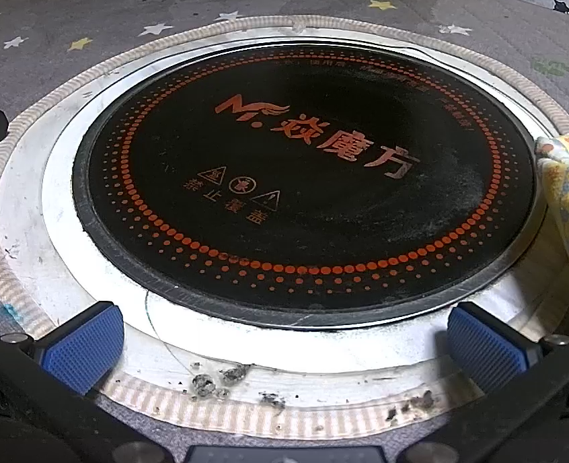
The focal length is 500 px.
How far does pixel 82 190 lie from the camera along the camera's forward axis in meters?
0.199

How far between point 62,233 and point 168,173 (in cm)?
5.1

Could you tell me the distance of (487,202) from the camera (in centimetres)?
18.4

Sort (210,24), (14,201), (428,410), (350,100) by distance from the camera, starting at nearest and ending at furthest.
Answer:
(428,410) < (14,201) < (350,100) < (210,24)

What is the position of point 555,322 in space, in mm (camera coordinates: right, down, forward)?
(89, 31, 145)

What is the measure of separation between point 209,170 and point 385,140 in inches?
3.08

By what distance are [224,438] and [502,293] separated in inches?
3.90

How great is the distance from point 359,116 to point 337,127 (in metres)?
0.015

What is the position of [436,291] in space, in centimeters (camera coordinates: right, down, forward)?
(4.9, 2.0, 15.5)

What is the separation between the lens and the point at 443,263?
16.3cm

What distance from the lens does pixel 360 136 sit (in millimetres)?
219

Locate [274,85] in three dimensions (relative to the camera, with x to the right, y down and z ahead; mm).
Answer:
(-5, -77, 255)

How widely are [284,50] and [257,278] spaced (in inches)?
7.04

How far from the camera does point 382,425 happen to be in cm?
12.8

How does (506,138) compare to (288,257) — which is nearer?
(288,257)

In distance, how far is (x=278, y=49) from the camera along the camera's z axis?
0.289 m

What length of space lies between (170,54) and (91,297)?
187mm

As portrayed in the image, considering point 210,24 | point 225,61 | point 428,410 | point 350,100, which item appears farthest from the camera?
point 210,24

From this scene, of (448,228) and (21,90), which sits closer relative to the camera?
(448,228)

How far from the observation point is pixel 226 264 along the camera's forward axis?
0.166 meters

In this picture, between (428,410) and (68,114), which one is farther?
(68,114)

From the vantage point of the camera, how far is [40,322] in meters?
0.151

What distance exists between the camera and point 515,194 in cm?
18.7
